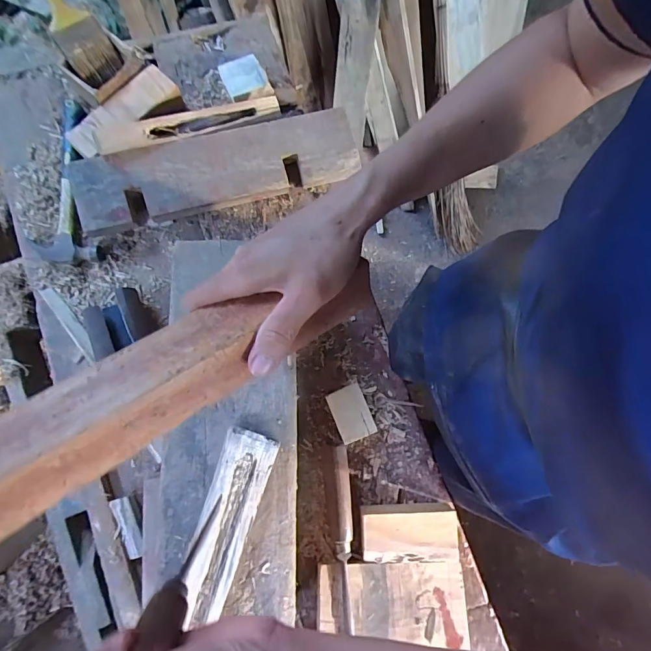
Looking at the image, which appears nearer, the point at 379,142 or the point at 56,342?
the point at 56,342

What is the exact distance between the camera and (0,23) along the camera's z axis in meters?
1.06

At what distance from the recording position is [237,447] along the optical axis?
0.43 meters

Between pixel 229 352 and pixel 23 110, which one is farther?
pixel 23 110

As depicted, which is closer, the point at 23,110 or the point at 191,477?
the point at 191,477

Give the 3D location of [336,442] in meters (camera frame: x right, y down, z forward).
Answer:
(0.016, 0.169, 0.587)

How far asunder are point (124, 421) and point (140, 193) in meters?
0.49

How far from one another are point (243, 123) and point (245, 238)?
0.17 metres

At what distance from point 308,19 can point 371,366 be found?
0.94 metres

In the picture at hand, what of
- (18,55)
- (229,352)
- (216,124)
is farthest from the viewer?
(18,55)

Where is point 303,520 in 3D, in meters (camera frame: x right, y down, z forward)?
(-0.031, 0.278, 0.575)

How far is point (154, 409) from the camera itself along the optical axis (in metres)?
0.23

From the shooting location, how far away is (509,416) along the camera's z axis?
1.042ft

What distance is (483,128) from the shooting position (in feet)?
0.91

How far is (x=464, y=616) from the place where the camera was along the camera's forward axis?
21.00 inches

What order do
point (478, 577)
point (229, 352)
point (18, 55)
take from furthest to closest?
1. point (18, 55)
2. point (478, 577)
3. point (229, 352)

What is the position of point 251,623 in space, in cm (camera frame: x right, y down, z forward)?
(-4.8, 19.3, 26.2)

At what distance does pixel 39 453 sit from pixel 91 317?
43.7cm

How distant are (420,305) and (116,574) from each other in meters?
0.53

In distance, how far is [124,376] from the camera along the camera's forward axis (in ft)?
0.77

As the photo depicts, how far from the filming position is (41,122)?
2.131ft

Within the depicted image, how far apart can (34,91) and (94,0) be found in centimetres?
70.2

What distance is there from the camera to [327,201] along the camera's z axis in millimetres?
265
